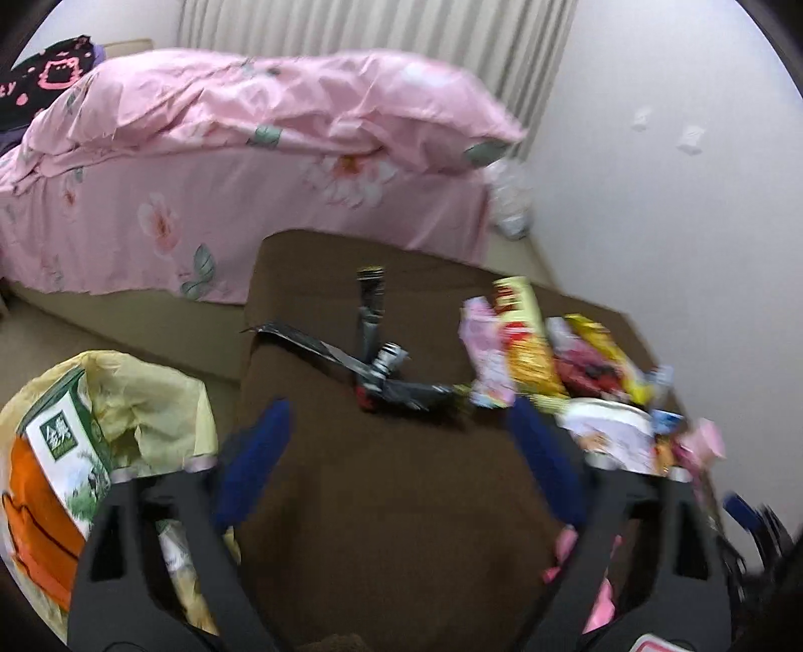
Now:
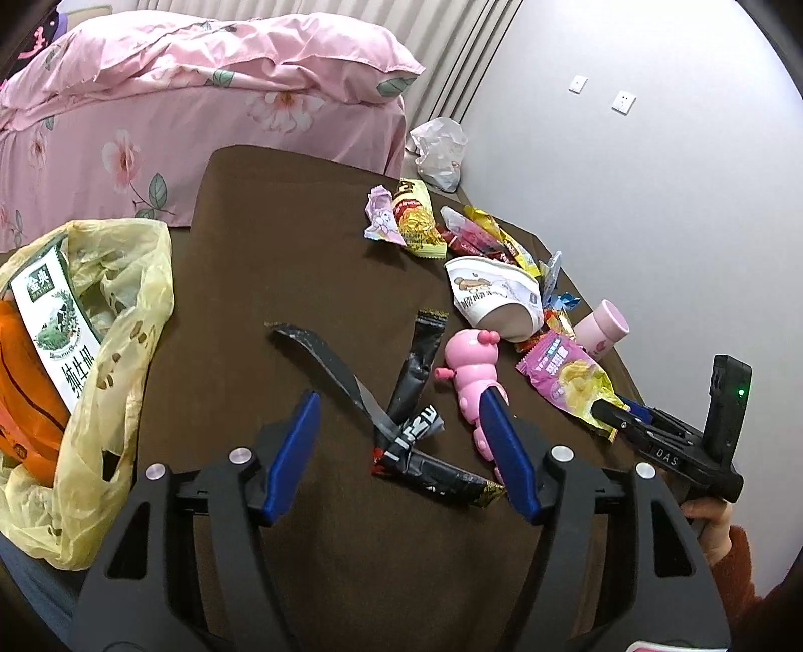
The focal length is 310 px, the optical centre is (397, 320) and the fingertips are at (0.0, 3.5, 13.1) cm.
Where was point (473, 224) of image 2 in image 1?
[582, 344]
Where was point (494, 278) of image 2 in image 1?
[610, 429]
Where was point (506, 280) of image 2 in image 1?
[620, 426]
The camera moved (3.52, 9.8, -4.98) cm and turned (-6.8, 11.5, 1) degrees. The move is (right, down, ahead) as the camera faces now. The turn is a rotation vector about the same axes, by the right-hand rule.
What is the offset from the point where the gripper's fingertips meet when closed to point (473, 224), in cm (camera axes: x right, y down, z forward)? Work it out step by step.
Same point in image 1: (582, 344)
Lens distortion: too large to triangulate
Depth ≈ 33.2 cm
Right of the camera ≈ 8.6 cm
Down from the camera ≈ -10.8 cm
Offset = (right, down, depth) - fingertips = (8.6, -10.8, 33.2) - (0.0, 3.5, 13.1) = (8.6, -14.3, 20.1) cm
If I closed now, would that point be between the fingertips? no
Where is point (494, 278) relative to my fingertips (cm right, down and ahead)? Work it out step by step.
Same point in image 1: (610, 429)
Lens distortion: too large to triangulate
Depth ≈ 27.9 cm
Right of the camera ≈ 9.0 cm
Down from the camera ≈ -3.9 cm
Offset = (right, down, depth) - fingertips = (9.0, -3.9, 27.9) - (0.0, 3.5, 13.1) = (9.0, -7.4, 14.8) cm
If I closed now, would that point be between the fingertips? no
